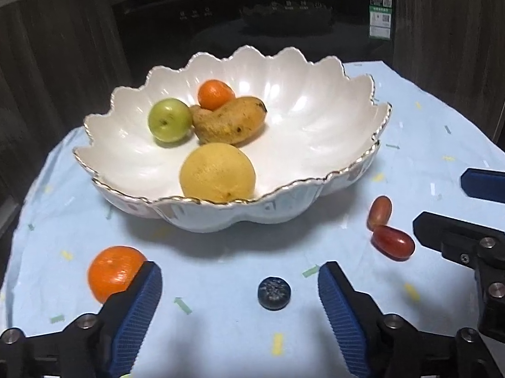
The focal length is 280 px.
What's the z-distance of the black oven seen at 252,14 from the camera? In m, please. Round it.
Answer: 0.47 metres
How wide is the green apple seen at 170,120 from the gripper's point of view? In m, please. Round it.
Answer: 0.05 metres
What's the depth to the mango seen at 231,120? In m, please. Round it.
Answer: 0.27 metres
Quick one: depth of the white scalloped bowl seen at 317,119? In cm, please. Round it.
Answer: 30 centimetres
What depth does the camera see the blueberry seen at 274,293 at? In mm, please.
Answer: 165 millimetres
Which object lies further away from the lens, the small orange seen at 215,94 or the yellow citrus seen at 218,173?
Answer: the small orange
